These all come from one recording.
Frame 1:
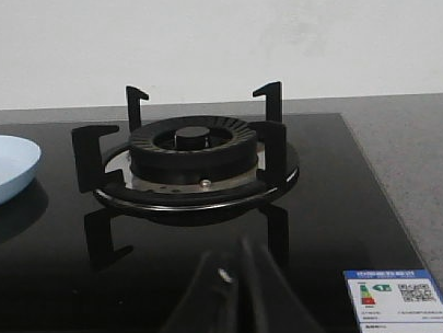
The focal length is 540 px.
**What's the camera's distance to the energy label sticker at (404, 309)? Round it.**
Approximately 27cm.

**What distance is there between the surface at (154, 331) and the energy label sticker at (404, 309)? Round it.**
Approximately 12cm.

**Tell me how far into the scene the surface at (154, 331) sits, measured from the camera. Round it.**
Approximately 27cm.

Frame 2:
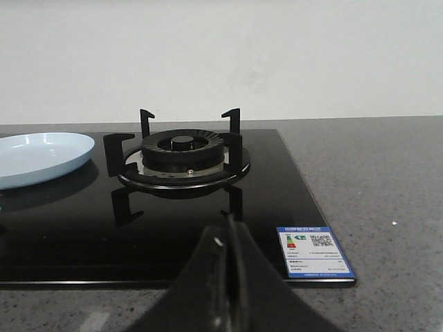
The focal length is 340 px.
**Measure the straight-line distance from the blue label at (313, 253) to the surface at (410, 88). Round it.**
Approximately 59cm.

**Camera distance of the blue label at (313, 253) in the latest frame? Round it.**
Approximately 26cm.

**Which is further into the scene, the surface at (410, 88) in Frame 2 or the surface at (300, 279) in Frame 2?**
The surface at (410, 88) in Frame 2.

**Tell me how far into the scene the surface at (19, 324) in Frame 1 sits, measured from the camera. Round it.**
Approximately 28cm.

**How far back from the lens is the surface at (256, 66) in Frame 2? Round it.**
Approximately 69cm.

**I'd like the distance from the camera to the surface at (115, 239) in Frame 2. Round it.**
Approximately 29cm.

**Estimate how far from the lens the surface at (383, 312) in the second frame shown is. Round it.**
Approximately 22cm.

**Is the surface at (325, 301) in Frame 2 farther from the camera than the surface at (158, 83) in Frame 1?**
No.

